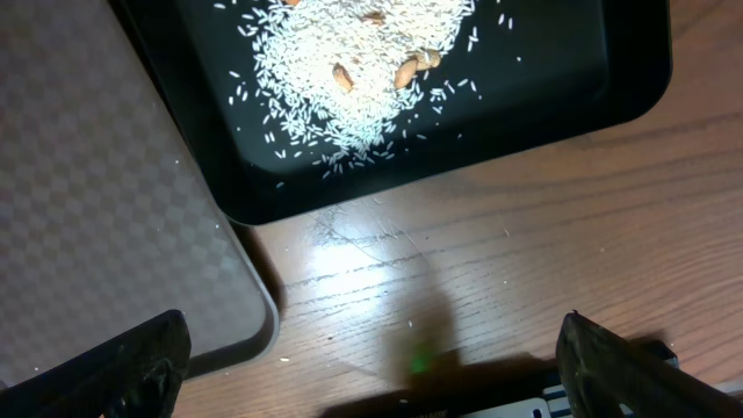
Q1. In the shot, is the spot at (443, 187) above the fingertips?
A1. yes

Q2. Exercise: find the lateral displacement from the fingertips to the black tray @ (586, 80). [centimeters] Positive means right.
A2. 14.0

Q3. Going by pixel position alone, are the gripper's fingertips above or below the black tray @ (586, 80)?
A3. below

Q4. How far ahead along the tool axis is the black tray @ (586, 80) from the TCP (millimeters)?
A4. 183

